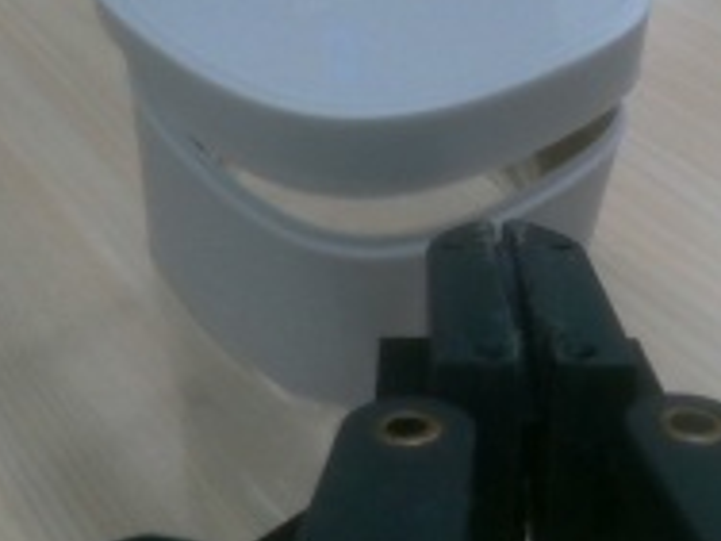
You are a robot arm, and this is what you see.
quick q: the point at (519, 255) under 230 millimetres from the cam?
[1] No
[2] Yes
2
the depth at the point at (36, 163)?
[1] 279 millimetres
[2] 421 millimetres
1
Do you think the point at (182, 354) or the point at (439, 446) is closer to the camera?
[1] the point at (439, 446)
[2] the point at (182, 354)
1
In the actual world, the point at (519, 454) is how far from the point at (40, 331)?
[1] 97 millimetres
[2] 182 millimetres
2
